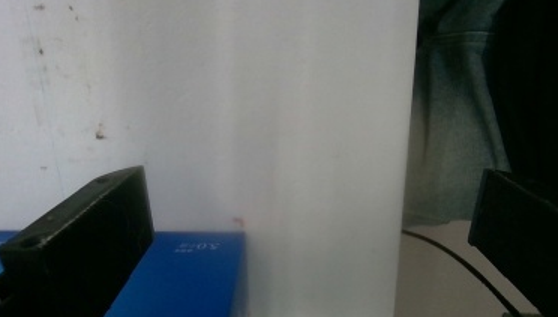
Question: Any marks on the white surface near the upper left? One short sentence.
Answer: Yes, it has a few small dark specks and smudges.

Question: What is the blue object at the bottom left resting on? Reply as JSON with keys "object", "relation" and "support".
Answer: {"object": "blue object", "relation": "on", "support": "white surface"}

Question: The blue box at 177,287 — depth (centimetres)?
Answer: 21.2 centimetres

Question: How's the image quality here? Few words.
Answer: Soft and slightly blurry.

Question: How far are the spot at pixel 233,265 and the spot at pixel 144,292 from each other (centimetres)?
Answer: 6.3 centimetres

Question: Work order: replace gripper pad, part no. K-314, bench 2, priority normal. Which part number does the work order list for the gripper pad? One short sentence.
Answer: The work order lists part number K-314.

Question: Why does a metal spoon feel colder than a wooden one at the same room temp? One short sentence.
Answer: Metal conducts heat away from your hand faster than wood does.

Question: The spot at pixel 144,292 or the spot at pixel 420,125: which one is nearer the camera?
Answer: the spot at pixel 144,292

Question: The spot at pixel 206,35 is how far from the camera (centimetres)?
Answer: 25.5 centimetres

